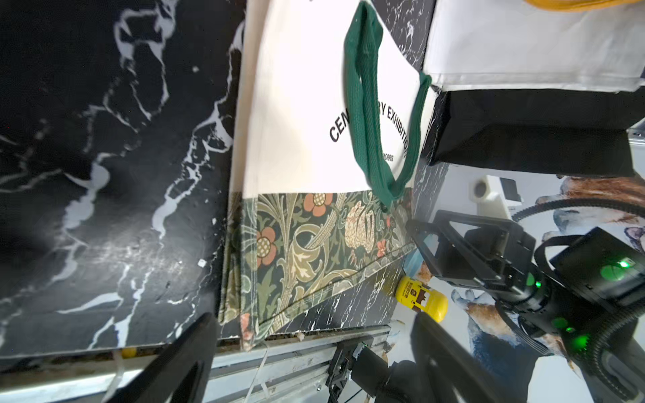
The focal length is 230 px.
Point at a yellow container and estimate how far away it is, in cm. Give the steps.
Location: (422, 298)
Opposite edges: (416, 311), (428, 287)
Apparent size = √((428 - 416)² + (311 - 287)²) = 27 px
Physical size ≈ 6.6 cm
Distance from the camera = focal length × physical size / apparent size = 230 × 6.6 / 27 = 56.2 cm
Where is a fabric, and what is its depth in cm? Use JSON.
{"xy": [498, 44], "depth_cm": 32.4}
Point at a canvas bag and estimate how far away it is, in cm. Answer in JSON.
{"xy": [314, 234], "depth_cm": 21.5}
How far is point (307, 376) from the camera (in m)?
0.331
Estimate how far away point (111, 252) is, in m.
0.112
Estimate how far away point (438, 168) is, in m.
0.633
